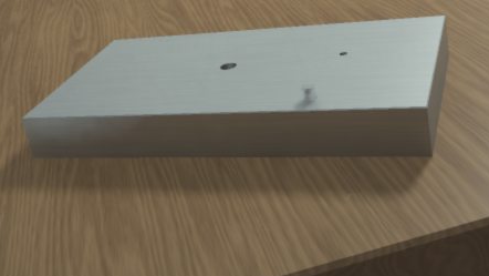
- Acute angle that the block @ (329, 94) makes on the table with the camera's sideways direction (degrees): 18
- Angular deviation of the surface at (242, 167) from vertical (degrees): 90
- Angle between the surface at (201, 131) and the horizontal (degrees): 90
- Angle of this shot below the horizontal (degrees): 27
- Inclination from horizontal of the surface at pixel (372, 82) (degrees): 0
